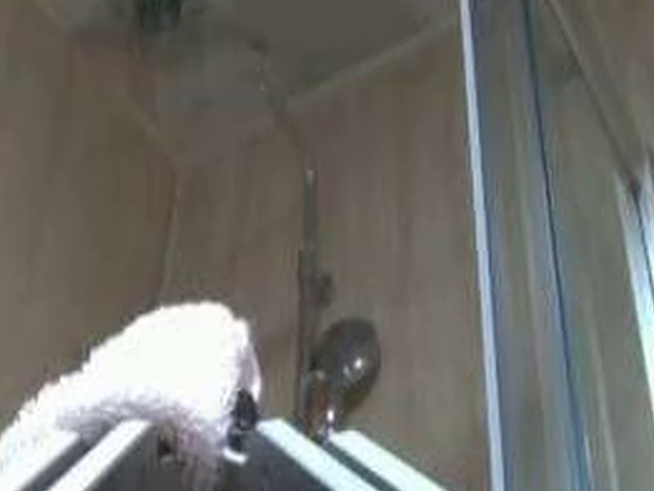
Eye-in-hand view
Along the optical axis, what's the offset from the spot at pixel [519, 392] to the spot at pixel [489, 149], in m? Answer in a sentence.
The spot at pixel [489, 149] is farther from the camera than the spot at pixel [519, 392] by 0.10m.

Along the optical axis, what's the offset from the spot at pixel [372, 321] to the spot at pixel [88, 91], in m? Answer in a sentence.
The spot at pixel [88, 91] is farther from the camera than the spot at pixel [372, 321] by 0.23m.

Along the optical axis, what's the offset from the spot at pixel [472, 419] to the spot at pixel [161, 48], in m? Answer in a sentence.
The spot at pixel [161, 48] is farther from the camera than the spot at pixel [472, 419] by 0.36m.

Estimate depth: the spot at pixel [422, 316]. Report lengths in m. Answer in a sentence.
The estimated depth of the spot at pixel [422, 316] from the camera is 1.24m.

